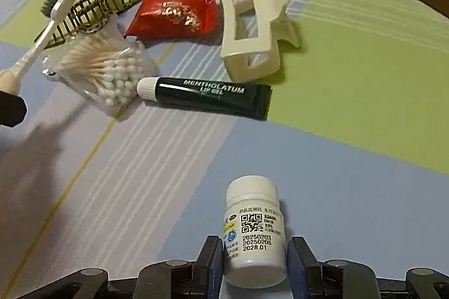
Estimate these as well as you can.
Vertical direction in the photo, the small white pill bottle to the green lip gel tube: up.
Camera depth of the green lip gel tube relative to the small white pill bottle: farther.
